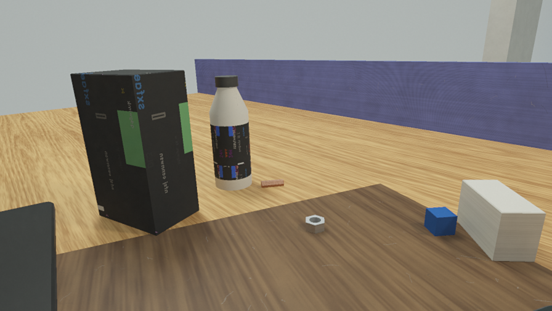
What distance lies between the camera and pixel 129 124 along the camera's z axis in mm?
322

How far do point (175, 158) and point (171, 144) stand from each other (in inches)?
0.64

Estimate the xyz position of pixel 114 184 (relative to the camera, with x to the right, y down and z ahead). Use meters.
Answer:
(-0.174, 0.031, 0.363)

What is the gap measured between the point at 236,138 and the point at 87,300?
243 millimetres

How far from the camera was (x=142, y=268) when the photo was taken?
30.0cm

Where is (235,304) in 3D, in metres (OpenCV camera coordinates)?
(-0.030, 0.112, 0.254)

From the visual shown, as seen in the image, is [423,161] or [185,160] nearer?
[185,160]

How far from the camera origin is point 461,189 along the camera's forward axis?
13.82 inches

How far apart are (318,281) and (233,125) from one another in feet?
0.755

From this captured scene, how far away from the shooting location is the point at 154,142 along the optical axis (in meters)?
0.332

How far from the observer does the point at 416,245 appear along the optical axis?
0.322 meters

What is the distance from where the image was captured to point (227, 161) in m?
0.447

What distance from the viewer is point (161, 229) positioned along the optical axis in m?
0.356

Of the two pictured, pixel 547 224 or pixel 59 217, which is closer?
pixel 547 224

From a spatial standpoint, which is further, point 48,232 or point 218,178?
point 218,178

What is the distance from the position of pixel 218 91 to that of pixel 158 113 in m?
0.118

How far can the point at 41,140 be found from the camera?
75.9 centimetres
